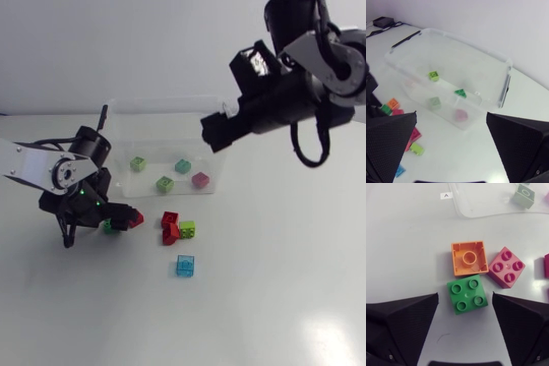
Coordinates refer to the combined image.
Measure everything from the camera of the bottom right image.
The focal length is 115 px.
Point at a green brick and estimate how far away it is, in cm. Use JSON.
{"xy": [466, 293], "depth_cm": 10.2}
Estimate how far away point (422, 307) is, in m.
0.074
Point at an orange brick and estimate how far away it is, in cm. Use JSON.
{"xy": [469, 258], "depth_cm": 11.2}
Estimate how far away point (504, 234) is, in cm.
13.9
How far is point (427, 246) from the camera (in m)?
0.130
